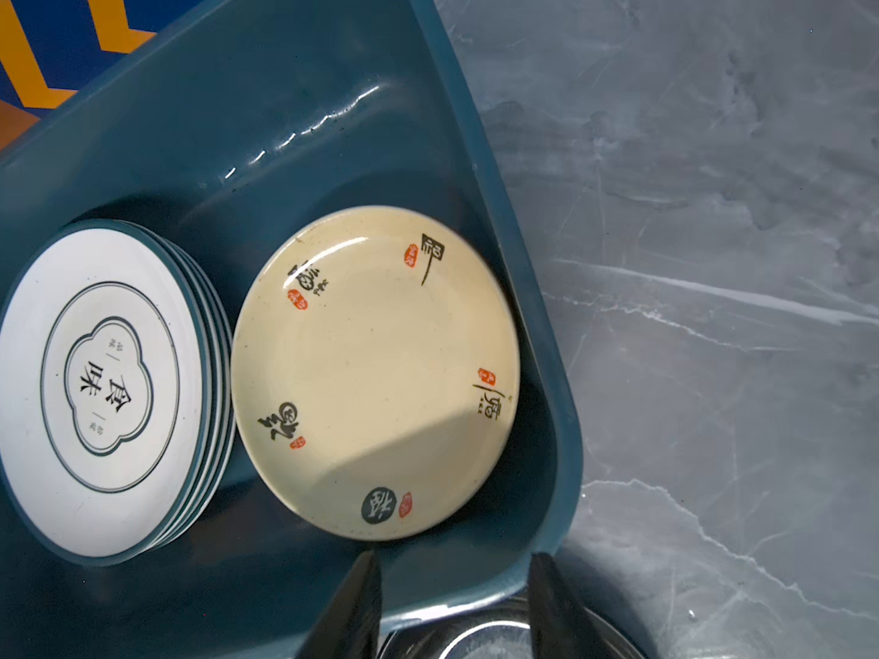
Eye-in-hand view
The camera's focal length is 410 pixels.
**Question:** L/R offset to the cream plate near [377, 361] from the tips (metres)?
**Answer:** Something like 0.038 m left.

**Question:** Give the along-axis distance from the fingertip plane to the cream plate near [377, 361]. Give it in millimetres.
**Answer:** Around 124 mm forward.

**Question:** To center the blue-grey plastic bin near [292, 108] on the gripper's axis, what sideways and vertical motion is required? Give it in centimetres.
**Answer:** It's 8.5 cm left and 9.6 cm up in the gripper's frame.

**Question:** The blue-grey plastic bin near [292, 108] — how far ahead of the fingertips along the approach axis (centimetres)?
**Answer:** It's 19.1 cm.

